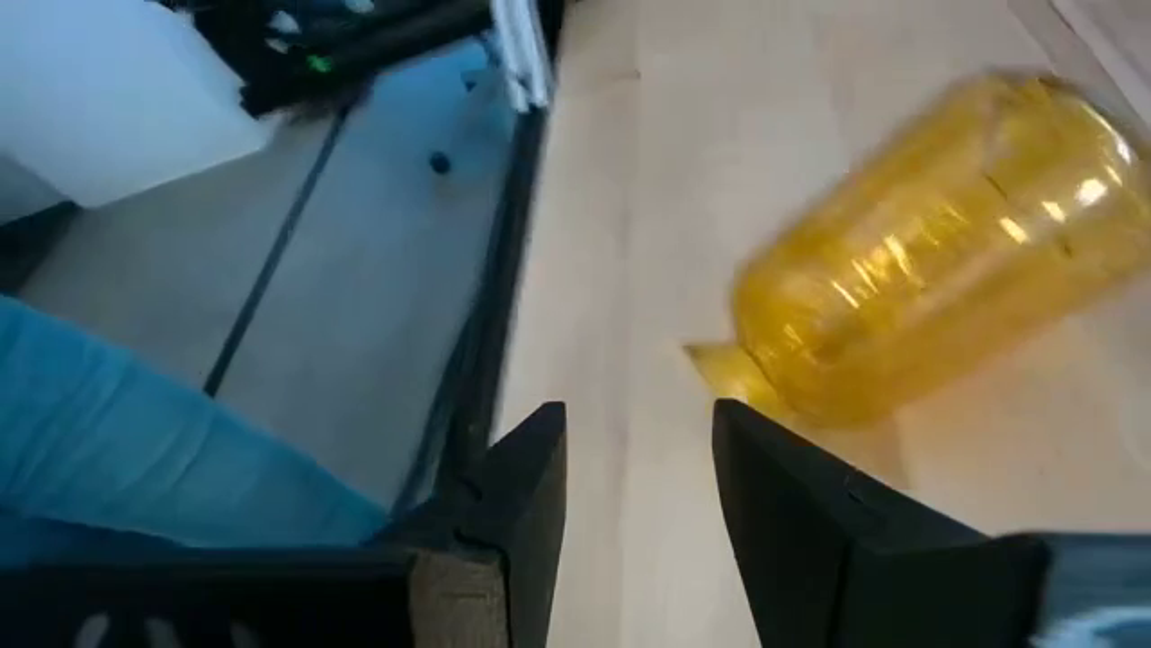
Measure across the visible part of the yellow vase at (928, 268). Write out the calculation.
True size ≈ 5.8 cm
Edge pixels: (866, 165), (983, 359)
Apparent size = √((983 − 866)² + (359 − 165)²) = 227 px
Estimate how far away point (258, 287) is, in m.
1.968
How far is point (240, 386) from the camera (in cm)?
169.4
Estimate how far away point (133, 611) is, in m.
0.036
